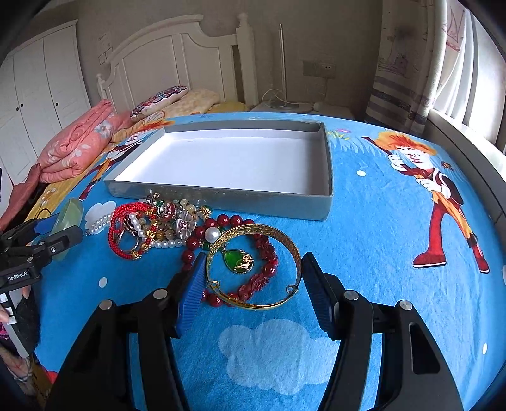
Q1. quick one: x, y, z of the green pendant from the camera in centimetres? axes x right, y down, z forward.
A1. (-1.4, 4.1, 14.9)

